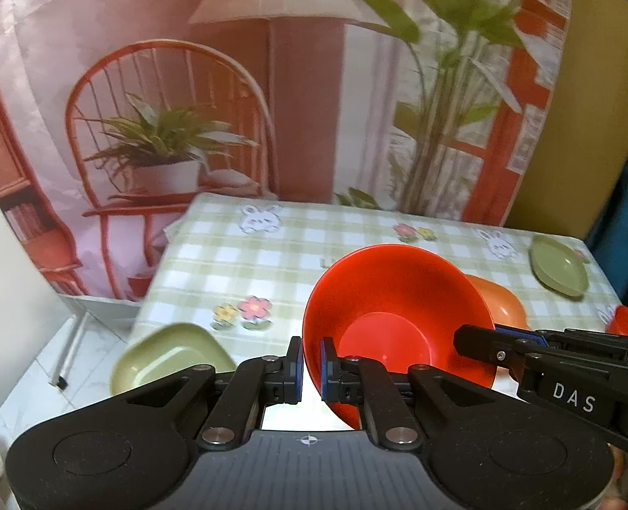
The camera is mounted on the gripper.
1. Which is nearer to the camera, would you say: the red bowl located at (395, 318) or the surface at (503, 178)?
The red bowl located at (395, 318), by the look of it.
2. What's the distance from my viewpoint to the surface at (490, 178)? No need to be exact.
It's roughly 20 inches from the lens.
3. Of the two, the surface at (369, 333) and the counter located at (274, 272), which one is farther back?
The counter located at (274, 272), by depth.
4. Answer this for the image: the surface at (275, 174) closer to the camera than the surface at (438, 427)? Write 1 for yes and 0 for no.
0
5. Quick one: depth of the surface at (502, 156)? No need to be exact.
18 inches from the camera.
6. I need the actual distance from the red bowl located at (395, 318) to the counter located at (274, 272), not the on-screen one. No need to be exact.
The distance is about 10 inches.
